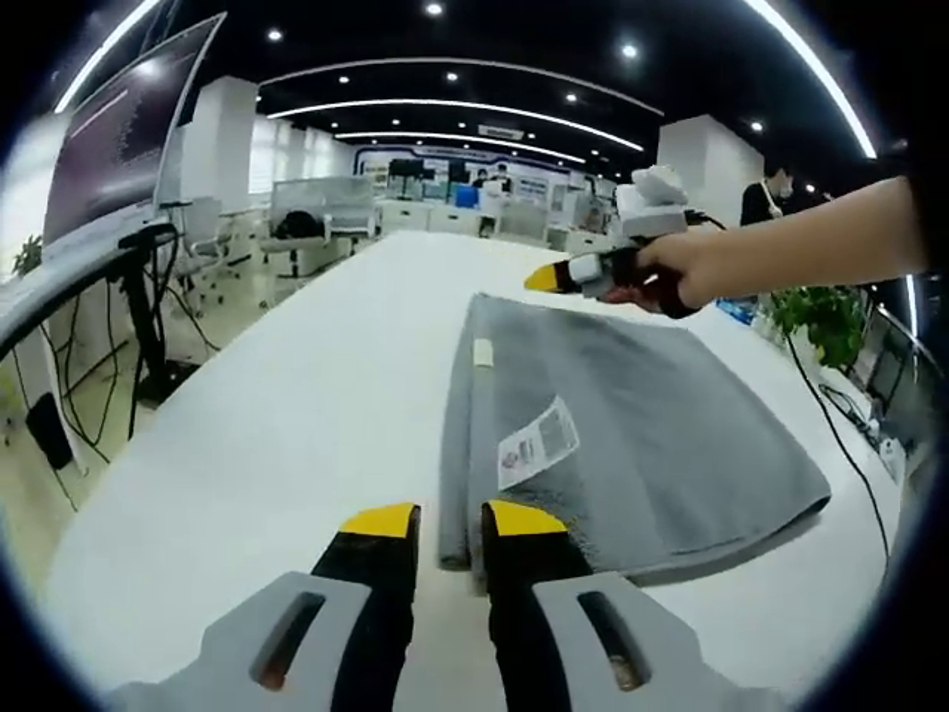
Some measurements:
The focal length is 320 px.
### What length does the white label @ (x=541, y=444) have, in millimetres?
about 45 millimetres

